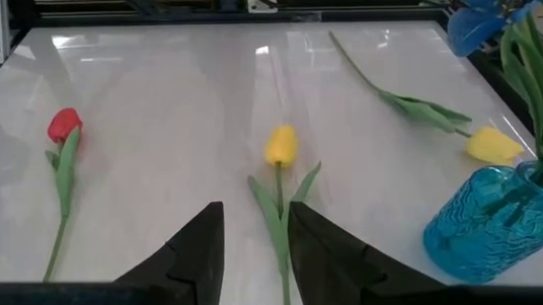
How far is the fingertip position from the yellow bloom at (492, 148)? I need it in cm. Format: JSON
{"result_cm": 35.5}
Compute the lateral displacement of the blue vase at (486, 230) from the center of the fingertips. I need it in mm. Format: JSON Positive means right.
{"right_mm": 182}
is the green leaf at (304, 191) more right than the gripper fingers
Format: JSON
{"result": true}
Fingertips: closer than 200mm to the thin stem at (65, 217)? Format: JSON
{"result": false}
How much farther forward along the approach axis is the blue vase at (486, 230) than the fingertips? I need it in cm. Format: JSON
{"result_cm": 11.0}
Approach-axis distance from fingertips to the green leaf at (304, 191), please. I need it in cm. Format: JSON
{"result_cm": 19.8}
